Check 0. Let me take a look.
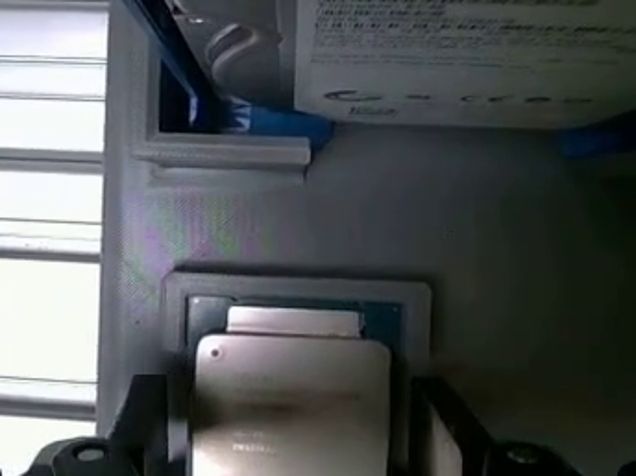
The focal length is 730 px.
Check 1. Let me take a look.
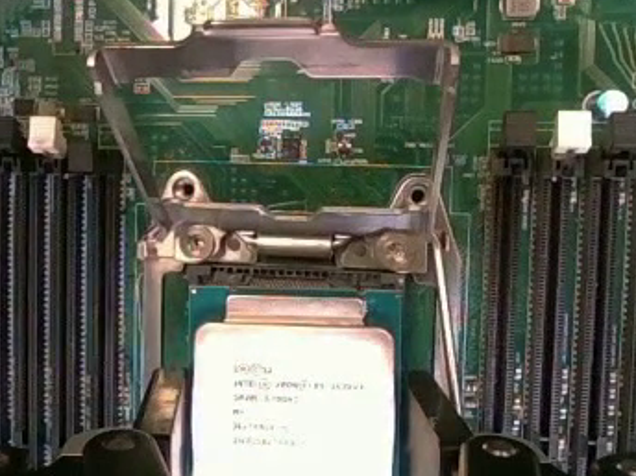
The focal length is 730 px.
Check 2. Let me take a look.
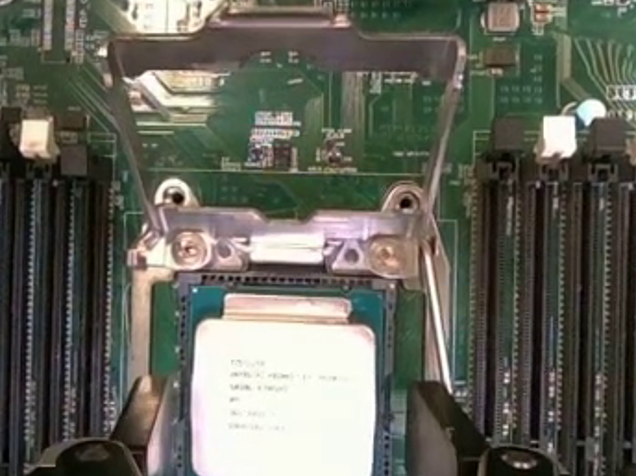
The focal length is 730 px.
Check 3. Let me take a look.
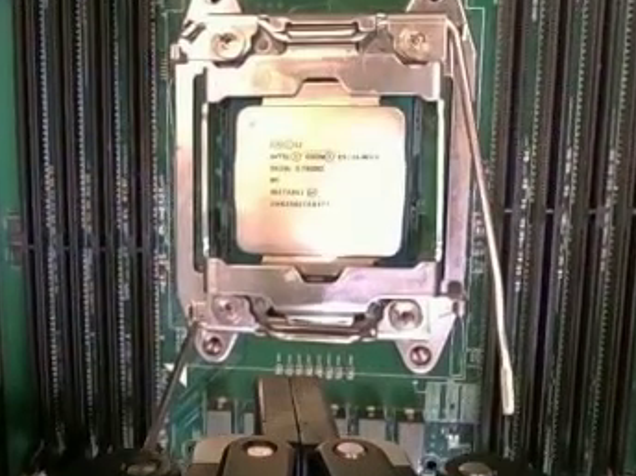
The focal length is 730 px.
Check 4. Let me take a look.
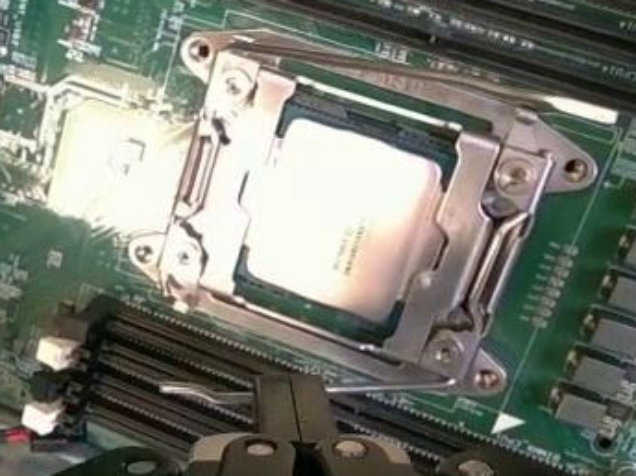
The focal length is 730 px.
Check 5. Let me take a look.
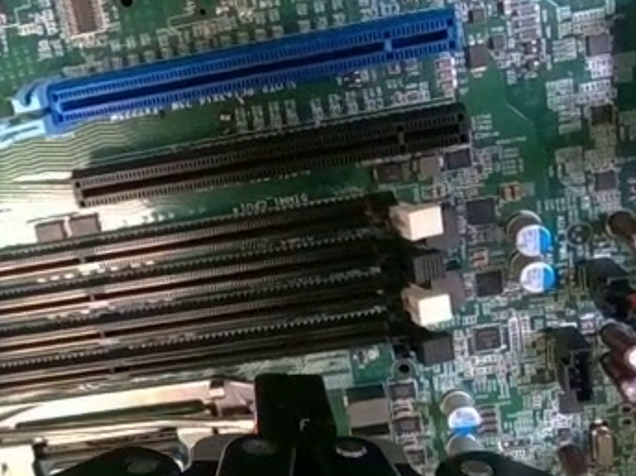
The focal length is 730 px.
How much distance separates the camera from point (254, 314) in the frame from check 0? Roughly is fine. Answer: 16 centimetres
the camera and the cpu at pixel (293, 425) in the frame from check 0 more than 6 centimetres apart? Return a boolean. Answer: True
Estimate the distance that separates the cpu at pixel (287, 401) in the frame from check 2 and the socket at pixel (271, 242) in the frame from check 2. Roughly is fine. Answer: 4 centimetres
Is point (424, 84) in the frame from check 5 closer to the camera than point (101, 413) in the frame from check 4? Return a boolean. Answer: True
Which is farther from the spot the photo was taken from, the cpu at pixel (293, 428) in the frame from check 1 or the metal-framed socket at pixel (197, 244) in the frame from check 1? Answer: The metal-framed socket
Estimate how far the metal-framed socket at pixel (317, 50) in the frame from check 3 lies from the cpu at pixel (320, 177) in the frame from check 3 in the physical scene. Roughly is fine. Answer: 3 centimetres
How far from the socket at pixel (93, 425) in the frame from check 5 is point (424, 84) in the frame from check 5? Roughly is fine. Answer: 12 centimetres
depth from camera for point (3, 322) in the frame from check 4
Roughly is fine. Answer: 21 centimetres
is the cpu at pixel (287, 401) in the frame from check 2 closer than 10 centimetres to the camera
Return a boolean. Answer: False
